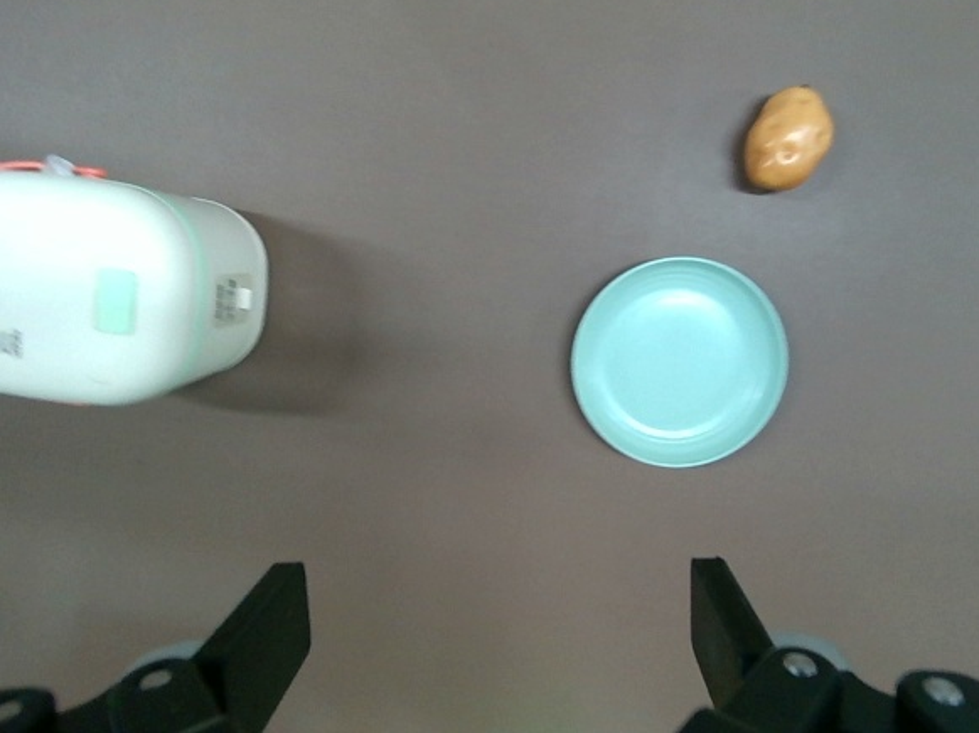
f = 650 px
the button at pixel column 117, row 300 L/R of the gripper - Left.
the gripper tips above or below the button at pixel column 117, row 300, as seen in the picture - Below.
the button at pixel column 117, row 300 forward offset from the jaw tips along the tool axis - 29cm.
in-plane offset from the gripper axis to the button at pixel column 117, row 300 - 29cm to the left, then 4cm up.
